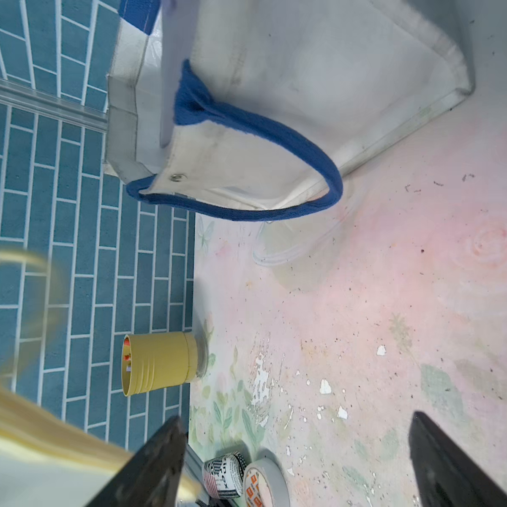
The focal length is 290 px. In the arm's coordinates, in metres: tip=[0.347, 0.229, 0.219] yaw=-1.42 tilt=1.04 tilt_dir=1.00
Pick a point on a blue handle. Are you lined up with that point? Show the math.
Blue handle: pixel (253, 124)
Where the gripper would land, going straight down: (501, 359)
Offset right in the picture ≈ -0.069 m
Offset up in the picture ≈ 0.144 m
Picture right, in the arm's axes = (cos(yaw), sin(yaw)) = (cos(-1.42), sin(-1.42)) = (0.150, -0.989)
Picture up, in the arm's axes = (-sin(yaw), cos(yaw)) = (0.989, 0.150)
Move = offset right * picture right + offset up * picture up = -0.069 * (0.150, -0.989) + 0.144 * (0.989, 0.150) = (0.132, 0.090) m
Target = tip + move = (0.347, 0.229) + (0.132, 0.090) = (0.479, 0.319) m
Length of the move = sqrt(0.132^2 + 0.090^2) = 0.160 m
Lined up (within 0.02 m)? 0.160 >= 0.02, so no
